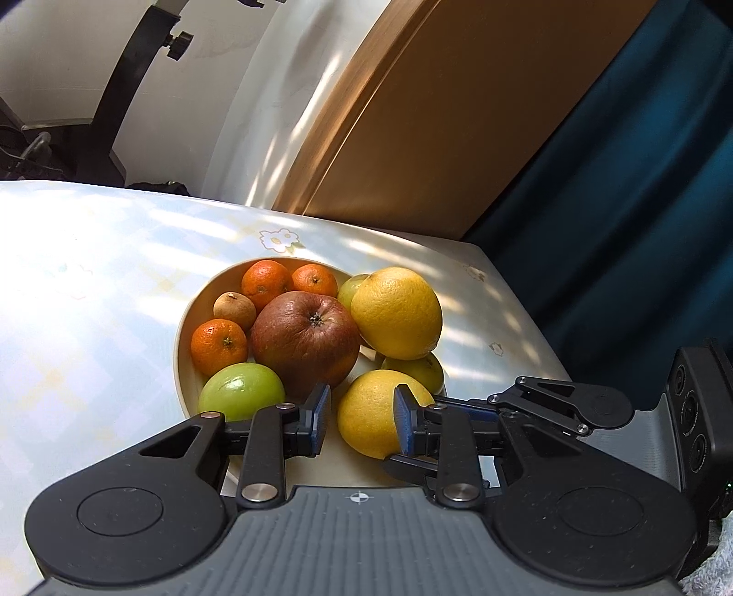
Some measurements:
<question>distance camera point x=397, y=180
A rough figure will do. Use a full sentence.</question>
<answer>Measured from the camera, point x=397, y=180 is 419 millimetres away.</answer>
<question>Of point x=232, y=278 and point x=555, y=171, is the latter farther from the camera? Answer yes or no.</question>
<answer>yes</answer>
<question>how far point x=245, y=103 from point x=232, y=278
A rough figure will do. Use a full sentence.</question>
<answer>The straight-line distance between point x=245, y=103 and point x=232, y=278 is 647 millimetres.</answer>
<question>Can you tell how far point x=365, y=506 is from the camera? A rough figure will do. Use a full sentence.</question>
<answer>The depth of point x=365, y=506 is 57 millimetres.</answer>
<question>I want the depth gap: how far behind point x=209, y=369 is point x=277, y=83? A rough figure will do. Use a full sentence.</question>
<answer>Along the optical axis, point x=277, y=83 lies beyond point x=209, y=369 by 331 millimetres.</answer>
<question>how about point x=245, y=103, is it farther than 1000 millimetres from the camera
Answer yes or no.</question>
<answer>no</answer>
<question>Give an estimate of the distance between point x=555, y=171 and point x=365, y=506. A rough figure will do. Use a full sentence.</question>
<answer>The distance from point x=555, y=171 to point x=365, y=506 is 597 millimetres.</answer>
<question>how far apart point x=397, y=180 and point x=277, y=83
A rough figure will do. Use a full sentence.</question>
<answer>Going straight from point x=397, y=180 to point x=277, y=83 covers 327 millimetres.</answer>
